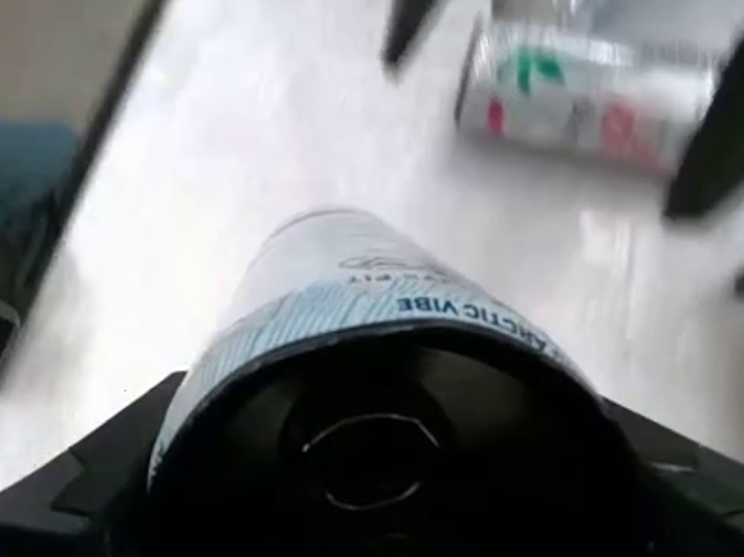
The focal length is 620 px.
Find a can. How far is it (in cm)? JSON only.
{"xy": [564, 91], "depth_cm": 29.3}
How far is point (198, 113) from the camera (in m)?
0.38
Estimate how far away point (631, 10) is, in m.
0.36
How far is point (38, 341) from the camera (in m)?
0.34
